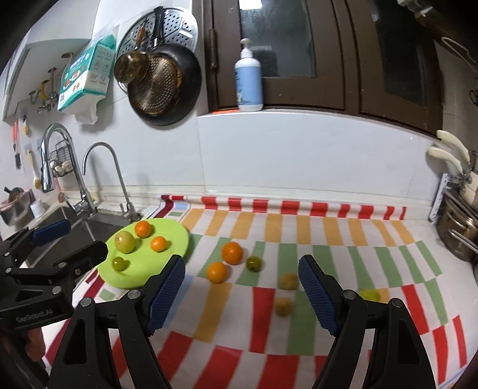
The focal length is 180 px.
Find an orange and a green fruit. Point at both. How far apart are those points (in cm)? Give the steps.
Orange: pixel (231, 251), depth ≈ 31.0 cm
Green fruit: pixel (254, 262), depth ≈ 29.9 cm
Offset across the image ≈ 4.2 cm
Depth offset = 31.0 - 29.9 = 1.1 cm
Straight-line distance = √(offset across the image² + depth offset²) = √(4.2² + 1.1²) = 4.3 cm
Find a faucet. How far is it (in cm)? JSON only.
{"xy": [130, 214], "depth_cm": 47.5}
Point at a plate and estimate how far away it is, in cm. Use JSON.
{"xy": [146, 262], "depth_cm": 32.4}
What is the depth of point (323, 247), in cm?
34.4
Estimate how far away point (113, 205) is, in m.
0.576
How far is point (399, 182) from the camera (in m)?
0.361
